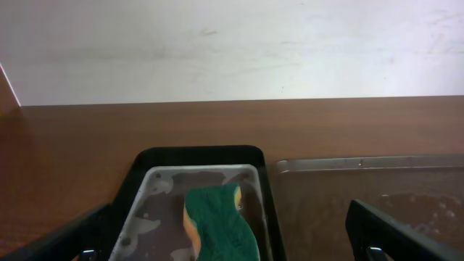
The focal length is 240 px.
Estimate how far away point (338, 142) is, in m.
0.45
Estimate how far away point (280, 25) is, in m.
0.54
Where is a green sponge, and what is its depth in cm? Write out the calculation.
Pixel: (218, 230)
Opposite edges: (188, 236), (244, 219)
Size in the image = √((244 − 188)² + (236 − 219)²) = 59 px
Actual size ≈ 6.5 cm
Depth = focal length × actual size ÷ size in the image = 240 × 6.5 ÷ 59 = 26.4 cm
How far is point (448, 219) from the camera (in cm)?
28.6
